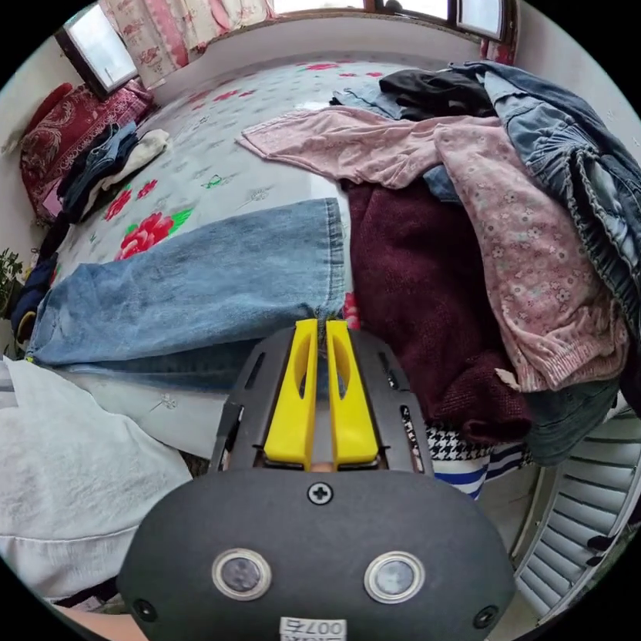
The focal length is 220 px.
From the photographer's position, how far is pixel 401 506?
0.130 ft

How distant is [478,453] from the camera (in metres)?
0.162

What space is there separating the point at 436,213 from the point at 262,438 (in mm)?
289

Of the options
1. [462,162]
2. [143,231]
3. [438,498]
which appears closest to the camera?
[438,498]

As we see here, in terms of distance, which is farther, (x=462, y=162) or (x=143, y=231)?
(x=143, y=231)

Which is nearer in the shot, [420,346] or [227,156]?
[420,346]

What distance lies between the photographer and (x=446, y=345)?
0.206 meters

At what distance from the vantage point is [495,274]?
174 millimetres

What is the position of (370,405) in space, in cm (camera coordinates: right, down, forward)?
(1.8, 3.0, 7.2)

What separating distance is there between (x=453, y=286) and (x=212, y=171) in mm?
559

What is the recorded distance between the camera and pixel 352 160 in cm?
33.1

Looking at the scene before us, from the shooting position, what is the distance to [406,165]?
25.3cm

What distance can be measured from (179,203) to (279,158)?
0.247m

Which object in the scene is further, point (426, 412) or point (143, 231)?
point (143, 231)

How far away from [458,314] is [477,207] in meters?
0.116

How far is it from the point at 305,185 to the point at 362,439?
40.9 cm

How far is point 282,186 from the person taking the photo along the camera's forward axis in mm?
358

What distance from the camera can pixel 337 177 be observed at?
335mm

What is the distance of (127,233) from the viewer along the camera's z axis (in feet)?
1.309

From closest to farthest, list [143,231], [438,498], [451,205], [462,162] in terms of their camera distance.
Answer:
[438,498], [462,162], [451,205], [143,231]

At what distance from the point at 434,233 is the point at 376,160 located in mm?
167

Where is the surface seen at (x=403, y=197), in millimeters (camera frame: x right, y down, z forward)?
(119, -174, 269)

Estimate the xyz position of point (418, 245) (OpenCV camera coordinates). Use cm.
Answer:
(12.5, -9.5, 25.0)
